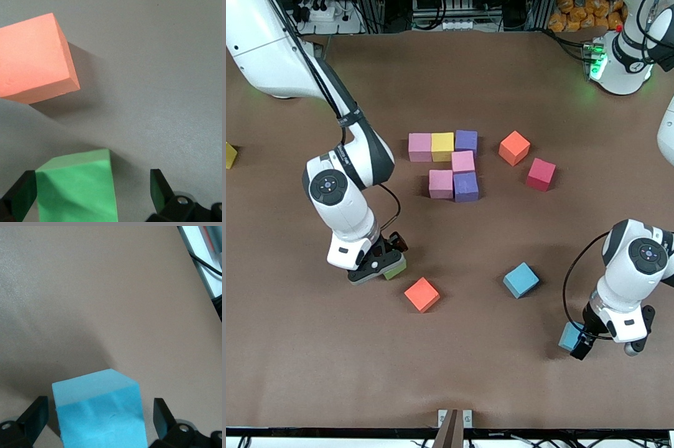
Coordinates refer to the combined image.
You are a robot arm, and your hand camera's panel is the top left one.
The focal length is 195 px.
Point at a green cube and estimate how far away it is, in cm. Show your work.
Pixel: (75, 190)
Edges: (37, 194), (113, 185)
Span in the image = √((113 - 37)² + (194 - 185)²) = 77 px
Physical span ≈ 5.8 cm
Distance from the camera = focal length · physical span / span in the image = 195 · 5.8 / 77 = 14.7 cm
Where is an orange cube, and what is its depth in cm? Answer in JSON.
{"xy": [29, 58], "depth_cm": 16.1}
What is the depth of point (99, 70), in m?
0.218
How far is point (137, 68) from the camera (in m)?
0.218
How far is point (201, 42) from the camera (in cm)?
21.9
